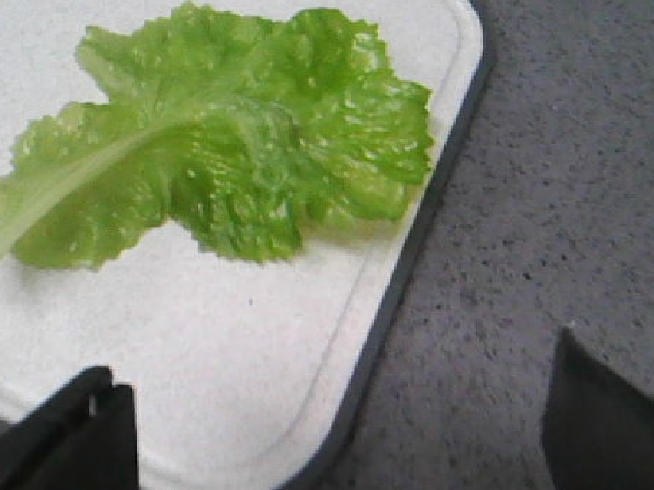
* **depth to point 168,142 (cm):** 23.4
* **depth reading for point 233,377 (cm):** 21.8
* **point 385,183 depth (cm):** 23.1
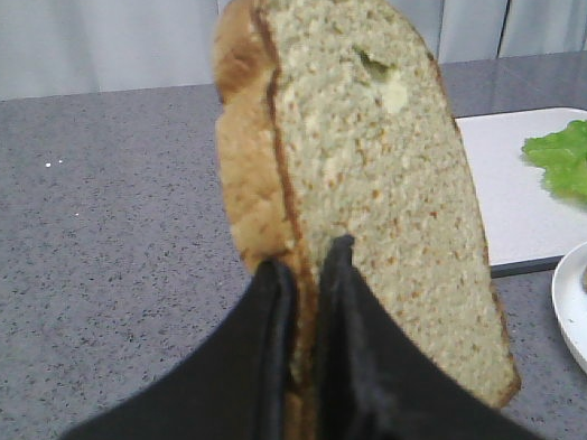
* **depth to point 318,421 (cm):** 10.4
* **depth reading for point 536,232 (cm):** 43.2
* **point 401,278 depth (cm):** 14.9
